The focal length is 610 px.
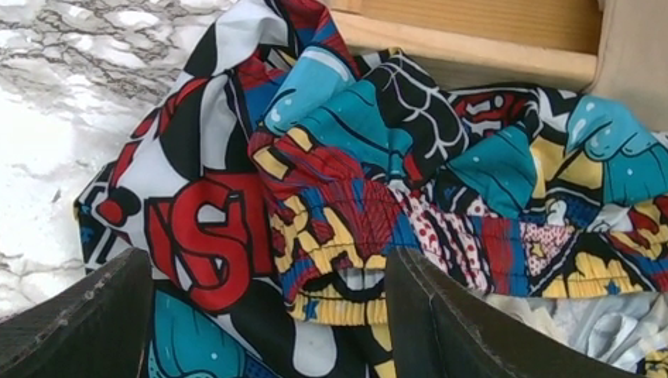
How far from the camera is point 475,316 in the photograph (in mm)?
99

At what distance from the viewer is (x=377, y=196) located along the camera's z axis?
0.850 ft

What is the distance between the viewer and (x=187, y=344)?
0.275 metres

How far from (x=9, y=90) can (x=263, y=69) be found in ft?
0.412

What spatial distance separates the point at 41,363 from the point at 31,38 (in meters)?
0.259

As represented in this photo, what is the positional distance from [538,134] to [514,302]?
0.091 metres

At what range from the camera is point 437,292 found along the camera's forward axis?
0.361 feet

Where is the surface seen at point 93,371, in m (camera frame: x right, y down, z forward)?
(-0.040, 0.031, 0.100)

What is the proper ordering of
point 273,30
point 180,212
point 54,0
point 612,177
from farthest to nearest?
1. point 612,177
2. point 54,0
3. point 273,30
4. point 180,212

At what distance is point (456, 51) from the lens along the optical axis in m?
0.312

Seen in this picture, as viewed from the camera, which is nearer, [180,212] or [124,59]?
[180,212]

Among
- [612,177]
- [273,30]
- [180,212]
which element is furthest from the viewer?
[612,177]

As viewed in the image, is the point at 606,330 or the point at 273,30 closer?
the point at 273,30

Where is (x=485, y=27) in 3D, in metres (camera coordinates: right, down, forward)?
(0.093, -0.100, 0.383)

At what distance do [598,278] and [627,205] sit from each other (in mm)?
47

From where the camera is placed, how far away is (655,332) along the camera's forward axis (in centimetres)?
35.4

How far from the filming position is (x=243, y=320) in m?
0.247

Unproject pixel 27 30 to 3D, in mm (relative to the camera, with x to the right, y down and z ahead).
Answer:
(-152, -79, 292)

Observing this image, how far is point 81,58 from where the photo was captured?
11.75 inches

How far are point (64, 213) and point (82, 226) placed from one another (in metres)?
0.016

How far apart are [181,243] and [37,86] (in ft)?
0.397

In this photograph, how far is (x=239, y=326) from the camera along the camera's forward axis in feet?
0.809

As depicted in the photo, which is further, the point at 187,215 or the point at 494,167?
the point at 494,167
